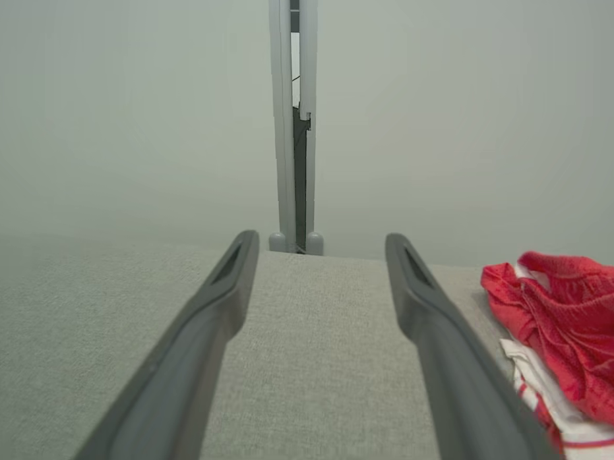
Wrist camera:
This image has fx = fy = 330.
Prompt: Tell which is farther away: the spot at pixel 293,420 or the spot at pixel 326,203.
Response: The spot at pixel 326,203 is farther.

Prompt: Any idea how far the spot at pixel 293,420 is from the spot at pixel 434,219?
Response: They're about 55.2 cm apart.

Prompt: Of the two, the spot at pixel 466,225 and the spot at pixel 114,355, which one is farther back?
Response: The spot at pixel 466,225 is further away.

